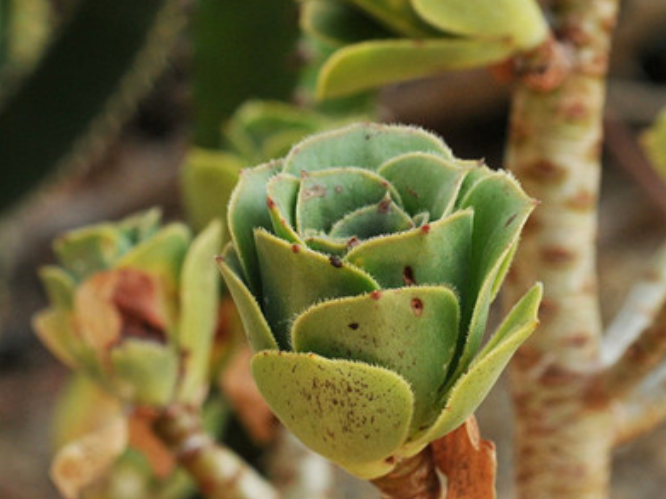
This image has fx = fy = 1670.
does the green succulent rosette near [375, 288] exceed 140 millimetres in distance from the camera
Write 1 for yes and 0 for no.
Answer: 1
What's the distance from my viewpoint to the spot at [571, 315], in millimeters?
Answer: 403
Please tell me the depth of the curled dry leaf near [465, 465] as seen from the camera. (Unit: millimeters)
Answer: 322
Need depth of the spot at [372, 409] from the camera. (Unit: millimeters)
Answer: 297
